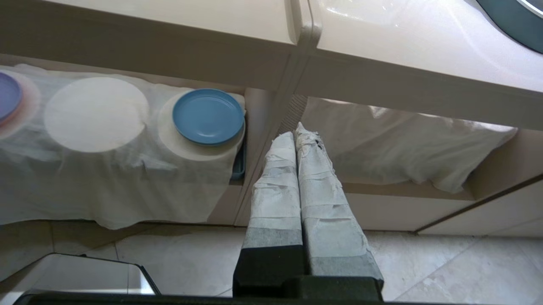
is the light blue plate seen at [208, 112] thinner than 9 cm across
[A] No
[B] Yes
[A]

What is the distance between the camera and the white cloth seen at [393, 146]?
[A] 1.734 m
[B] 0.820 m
[B]

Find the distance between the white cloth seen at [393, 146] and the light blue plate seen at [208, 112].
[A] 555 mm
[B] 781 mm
[A]

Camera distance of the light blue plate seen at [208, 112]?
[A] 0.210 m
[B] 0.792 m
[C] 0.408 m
[B]

